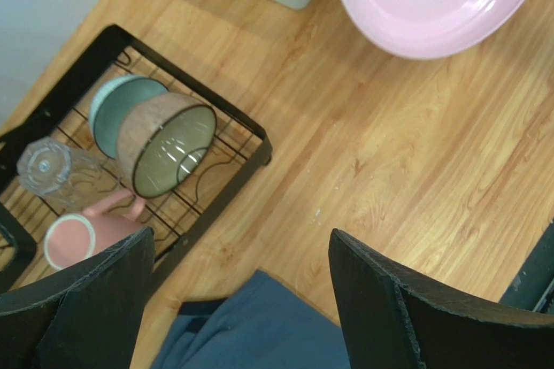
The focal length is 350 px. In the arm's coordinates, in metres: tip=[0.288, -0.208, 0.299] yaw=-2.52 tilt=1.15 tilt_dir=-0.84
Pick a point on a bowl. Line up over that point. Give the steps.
Bowl: pixel (169, 149)
Spot straight below the gripper: (296, 271)
Offset right in the image ≈ -0.142 m
Offset up in the image ≈ 0.141 m
Image right, in the arm's axes = (cos(yaw), sin(yaw)) = (cos(-2.52), sin(-2.52)) = (-0.813, -0.582)
Image up, in the arm's axes = (-sin(yaw), cos(yaw)) = (0.582, -0.813)
Move = offset right × image right + offset up × image up = -0.142 × (-0.813, -0.582) + 0.141 × (0.582, -0.813) = (0.198, -0.032) m
New position = tip + move = (0.288, -0.208) + (0.198, -0.032) = (0.486, -0.240) m
Length of the move = √(0.198² + (-0.032)²) = 0.201 m
Lined up already (within 0.02 m)? 0.201 ≥ 0.02, so no
